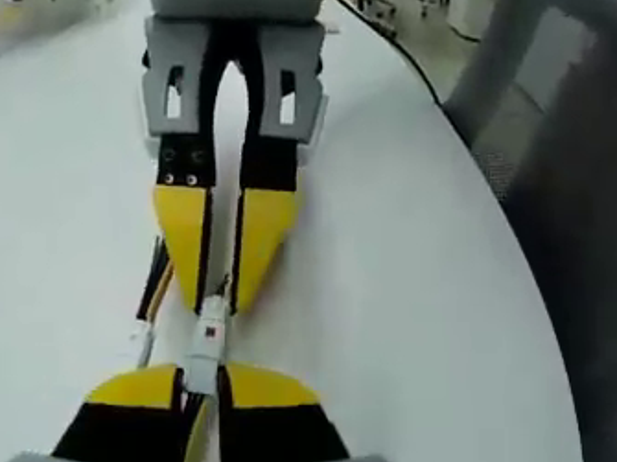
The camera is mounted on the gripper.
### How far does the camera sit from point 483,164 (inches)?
Roughly 12.5 in.

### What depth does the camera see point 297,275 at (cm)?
The camera is 20.4 cm from point 297,275.

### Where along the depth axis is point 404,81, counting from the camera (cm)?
Somewhere near 39.4 cm.

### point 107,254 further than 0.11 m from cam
Yes.

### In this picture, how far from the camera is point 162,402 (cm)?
Estimated at 8.4 cm.

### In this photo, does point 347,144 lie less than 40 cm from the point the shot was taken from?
Yes.

